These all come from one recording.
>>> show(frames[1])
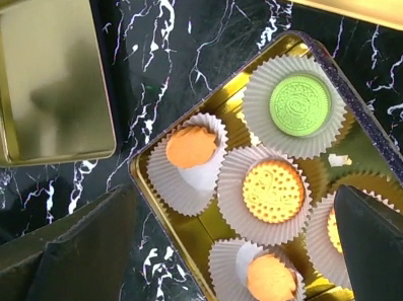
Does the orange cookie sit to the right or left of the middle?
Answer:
right
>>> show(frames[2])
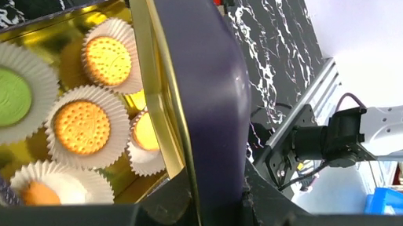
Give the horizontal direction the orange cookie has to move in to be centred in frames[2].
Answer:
right
